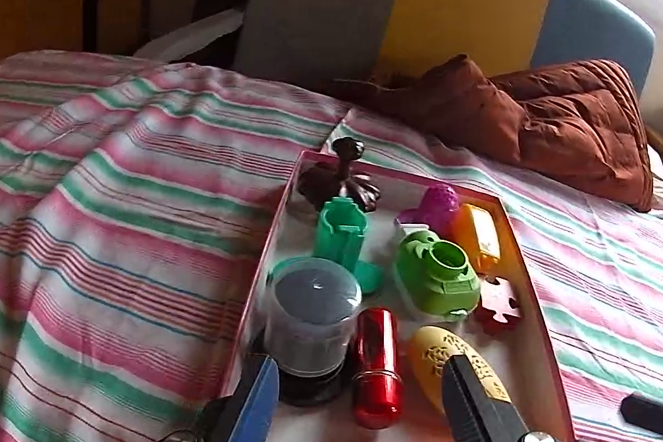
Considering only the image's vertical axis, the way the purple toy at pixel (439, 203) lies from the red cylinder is up.
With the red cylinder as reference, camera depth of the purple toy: farther.
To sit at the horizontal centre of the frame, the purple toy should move left.
